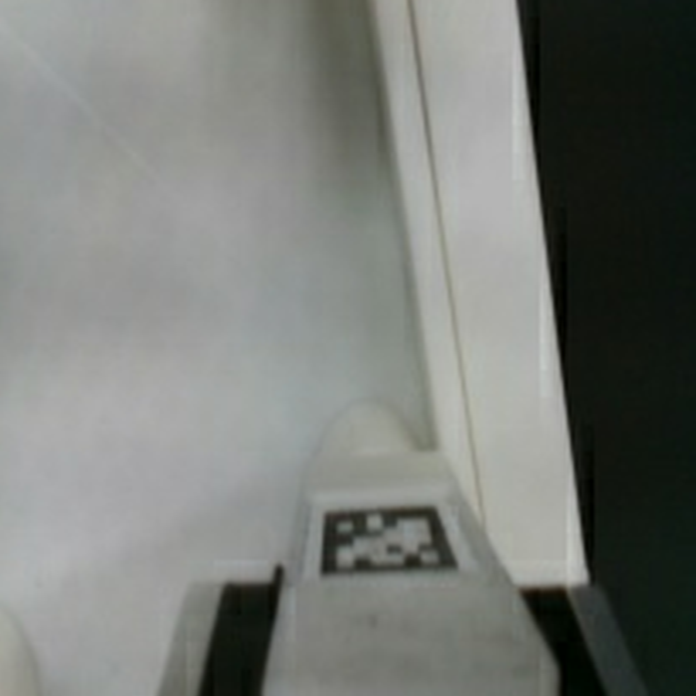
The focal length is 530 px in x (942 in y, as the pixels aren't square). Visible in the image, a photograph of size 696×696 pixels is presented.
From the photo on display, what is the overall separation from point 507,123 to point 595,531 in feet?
0.251

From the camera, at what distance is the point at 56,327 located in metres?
0.145

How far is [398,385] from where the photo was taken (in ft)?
0.478

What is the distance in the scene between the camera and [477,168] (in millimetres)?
113

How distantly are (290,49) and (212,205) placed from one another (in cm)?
3.1

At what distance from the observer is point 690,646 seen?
0.508 ft

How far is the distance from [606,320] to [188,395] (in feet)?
0.373

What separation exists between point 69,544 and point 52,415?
0.021 meters

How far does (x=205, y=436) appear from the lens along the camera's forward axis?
14.8 centimetres

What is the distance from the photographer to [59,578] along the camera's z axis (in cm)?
15.3

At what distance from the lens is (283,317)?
5.69 inches

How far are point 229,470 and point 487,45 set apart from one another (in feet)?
0.298

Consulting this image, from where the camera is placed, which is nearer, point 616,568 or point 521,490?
point 521,490

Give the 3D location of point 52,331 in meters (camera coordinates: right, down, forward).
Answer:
(-0.079, -0.003, 0.145)

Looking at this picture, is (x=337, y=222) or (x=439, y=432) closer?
(x=439, y=432)

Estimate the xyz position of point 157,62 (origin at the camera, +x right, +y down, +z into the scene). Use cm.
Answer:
(-4.9, -4.1, 13.8)

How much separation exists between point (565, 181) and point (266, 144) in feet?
0.257

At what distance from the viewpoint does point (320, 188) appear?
0.461 ft

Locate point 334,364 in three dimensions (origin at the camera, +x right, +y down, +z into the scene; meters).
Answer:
(-0.004, 0.003, 0.146)

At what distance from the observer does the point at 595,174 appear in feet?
0.459

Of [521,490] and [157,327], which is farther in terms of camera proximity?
[157,327]
